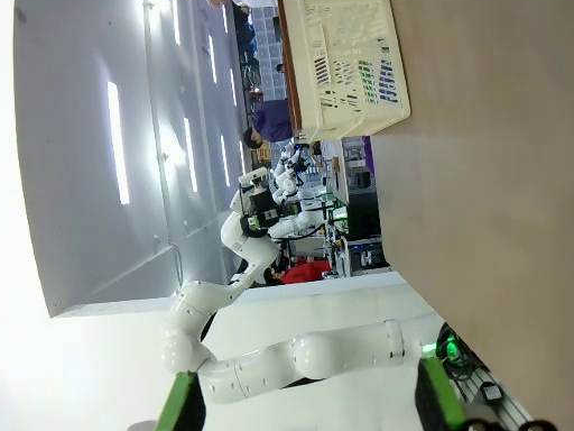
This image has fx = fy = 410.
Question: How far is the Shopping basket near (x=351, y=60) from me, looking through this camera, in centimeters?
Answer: 65.3

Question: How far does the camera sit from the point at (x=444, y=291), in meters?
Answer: 0.588

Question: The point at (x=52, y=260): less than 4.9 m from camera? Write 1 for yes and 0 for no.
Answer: 1

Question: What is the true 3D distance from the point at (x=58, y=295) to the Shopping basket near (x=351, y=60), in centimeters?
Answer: 204.0

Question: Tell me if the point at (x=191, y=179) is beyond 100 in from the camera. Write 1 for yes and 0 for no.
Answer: 1

